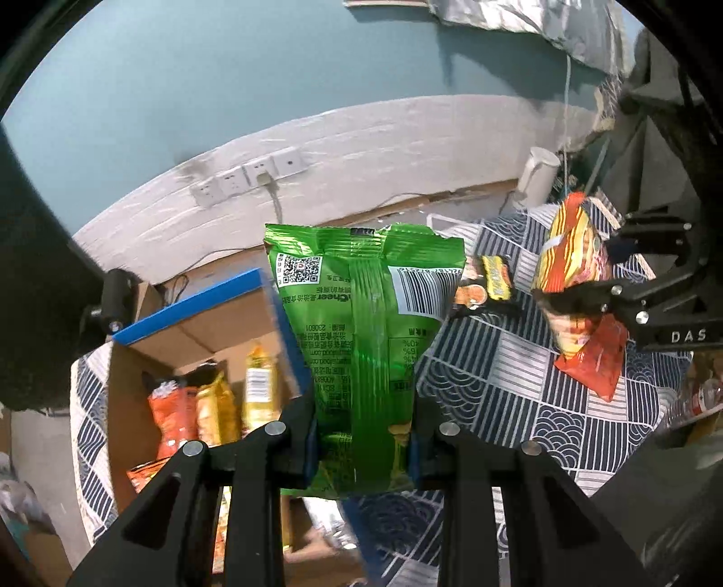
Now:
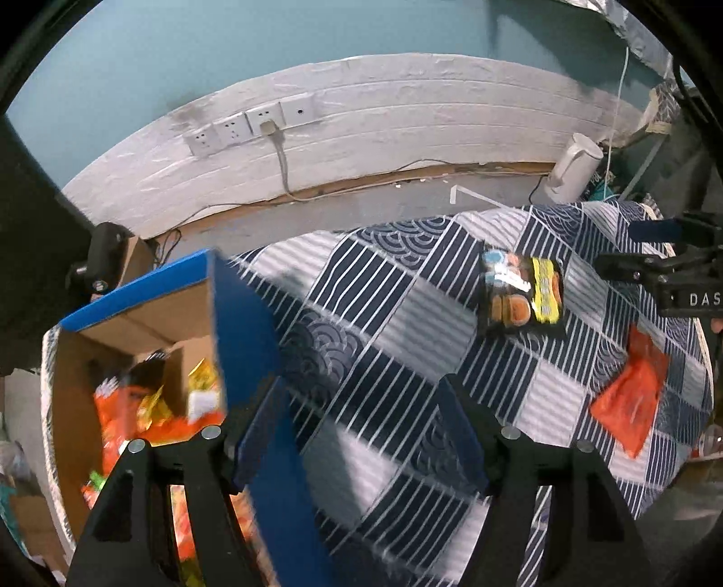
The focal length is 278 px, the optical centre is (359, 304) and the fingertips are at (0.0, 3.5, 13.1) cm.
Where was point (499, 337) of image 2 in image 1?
[465, 317]
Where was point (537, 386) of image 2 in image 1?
[503, 351]
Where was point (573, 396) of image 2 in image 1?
[537, 356]
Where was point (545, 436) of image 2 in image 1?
[519, 387]
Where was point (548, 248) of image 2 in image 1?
[500, 248]
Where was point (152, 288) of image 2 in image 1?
[203, 302]
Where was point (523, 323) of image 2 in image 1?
[481, 304]
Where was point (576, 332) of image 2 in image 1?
[532, 307]
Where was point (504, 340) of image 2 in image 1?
[470, 319]
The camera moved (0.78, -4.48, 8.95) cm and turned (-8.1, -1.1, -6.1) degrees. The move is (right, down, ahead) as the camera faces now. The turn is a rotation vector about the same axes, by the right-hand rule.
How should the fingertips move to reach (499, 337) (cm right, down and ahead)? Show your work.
Match in image 1: (465, 317)
Lens distortion: small
With the camera's turn undone = (465, 317) rotated by (8.1, 1.1, 6.1) degrees = (471, 289)
Parallax in y = 289 - 337 = -48 px
Pixels from centre = 289 - 304 = -15 px
Depth = (focal length * move down - pixels from centre * move ahead) / parallax = (278 * (-4.48) - (-15) * 8.95) / (-48) = (-1245.44 - (-134.25)) / (-48) = -1111.19 / (-48) = 23.1 cm
Right of the camera ~ 12.9 cm
Down from the camera ~ 3.1 cm
From the fingertips = (right, down, depth) - fingertips = (12.9, 3.1, 23.1) - (0.0, 3.5, 13.1) = (12.9, -0.4, 10.0) cm
Is that point where the fingertips would close? no
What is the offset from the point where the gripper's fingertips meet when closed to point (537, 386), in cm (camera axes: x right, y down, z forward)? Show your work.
Match in image 1: (503, 351)
Lens distortion: too large to triangulate
Depth ~ 21.3 cm
Right of the camera ~ 16.7 cm
Down from the camera ~ 7.7 cm
From the fingertips = (right, down, depth) - fingertips = (16.7, 7.7, 21.3) - (0.0, 3.5, 13.1) = (16.7, 4.2, 8.2) cm
Is that point where the fingertips would close? no
